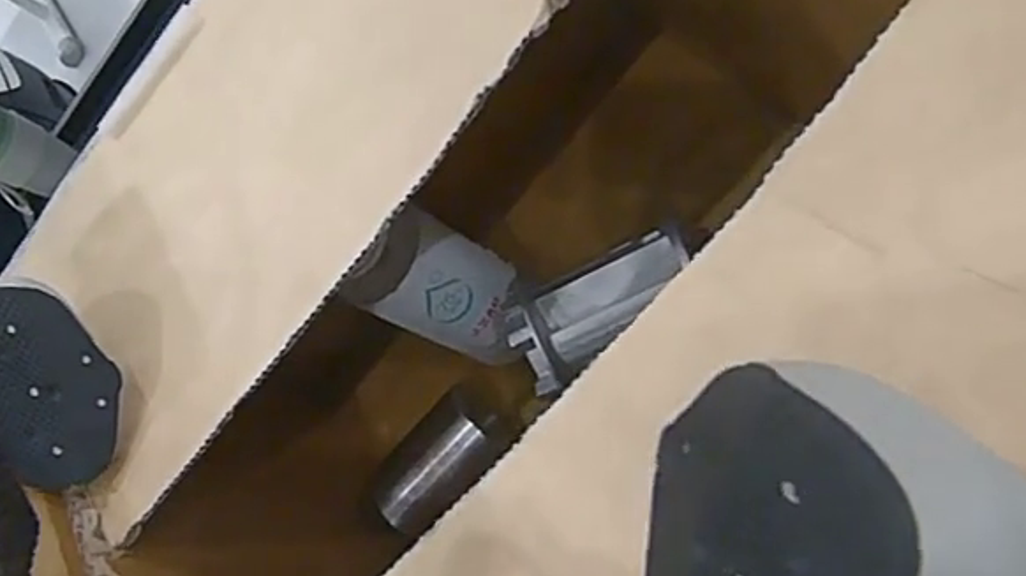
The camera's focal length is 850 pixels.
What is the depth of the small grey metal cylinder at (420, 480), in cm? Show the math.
Physical size ≈ 5.8 cm
Edge pixels: (382, 521), (491, 406)
Size in pixels = √((491 - 382)² + (521 - 406)²) = 158 px
Depth = focal length × physical size / size in pixels = 850 × 5.8 / 158 = 31.2 cm
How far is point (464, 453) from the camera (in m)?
0.31
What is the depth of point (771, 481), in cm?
8.6
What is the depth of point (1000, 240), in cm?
10.2
